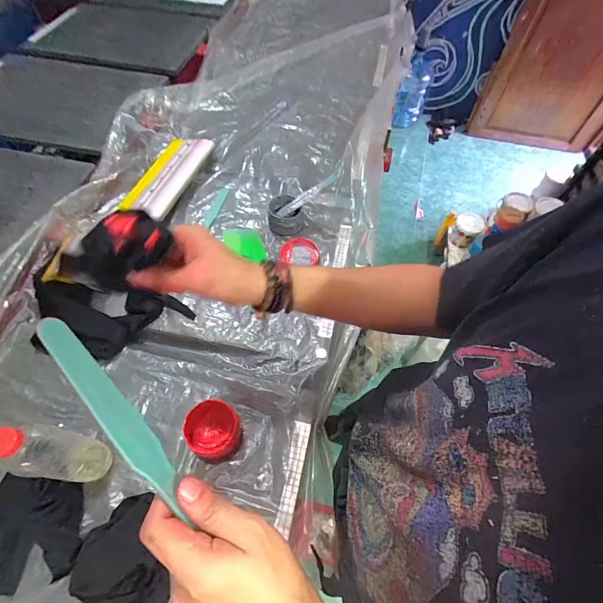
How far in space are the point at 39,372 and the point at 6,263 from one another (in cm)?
31.3

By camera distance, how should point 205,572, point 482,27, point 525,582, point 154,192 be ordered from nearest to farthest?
point 525,582, point 205,572, point 154,192, point 482,27

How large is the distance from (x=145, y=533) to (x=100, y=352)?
1.805 ft

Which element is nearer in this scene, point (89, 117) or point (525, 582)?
point (525, 582)

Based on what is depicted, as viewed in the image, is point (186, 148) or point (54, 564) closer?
point (54, 564)

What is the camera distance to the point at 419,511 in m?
0.258

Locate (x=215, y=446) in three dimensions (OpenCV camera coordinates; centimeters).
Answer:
(-15.0, 25.3, 59.2)

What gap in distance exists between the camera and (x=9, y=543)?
528 millimetres

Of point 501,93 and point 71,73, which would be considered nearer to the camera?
point 71,73

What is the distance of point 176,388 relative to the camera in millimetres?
658

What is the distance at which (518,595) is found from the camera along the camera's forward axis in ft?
0.549

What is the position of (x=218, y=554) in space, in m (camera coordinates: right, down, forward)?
(-0.054, 0.166, 0.223)

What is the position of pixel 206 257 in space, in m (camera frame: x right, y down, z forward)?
(-0.094, -0.043, 0.335)

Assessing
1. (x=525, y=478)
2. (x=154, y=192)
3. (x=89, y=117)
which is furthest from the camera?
(x=89, y=117)

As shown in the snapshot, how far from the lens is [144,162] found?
3.297 feet

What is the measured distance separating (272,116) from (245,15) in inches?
31.93

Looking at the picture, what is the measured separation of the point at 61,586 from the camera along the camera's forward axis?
49.8cm

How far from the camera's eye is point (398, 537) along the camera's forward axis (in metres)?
0.267

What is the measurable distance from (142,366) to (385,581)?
1.862 ft

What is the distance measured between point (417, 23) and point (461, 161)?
94.3 cm

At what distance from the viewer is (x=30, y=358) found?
0.685 meters

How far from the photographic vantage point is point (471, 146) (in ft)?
8.146
